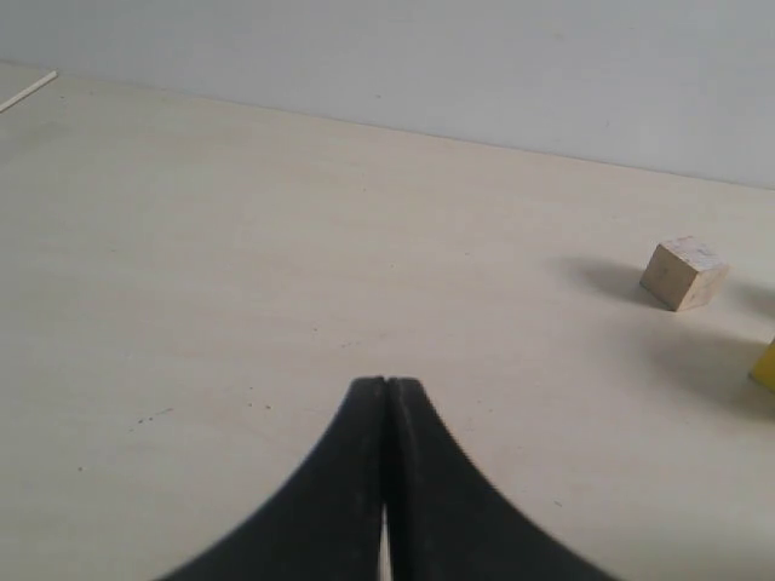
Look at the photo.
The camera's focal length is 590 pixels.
Which side of the image has the small greyish-beige cube at 684,272 in it, left or right?
(A) left
(B) right
(B) right
If you cropped rows off the bottom of the photo one at a time, which of the yellow cube at 763,372 or the small greyish-beige cube at 684,272 would disappear first?
(A) the small greyish-beige cube
(B) the yellow cube
(B) the yellow cube
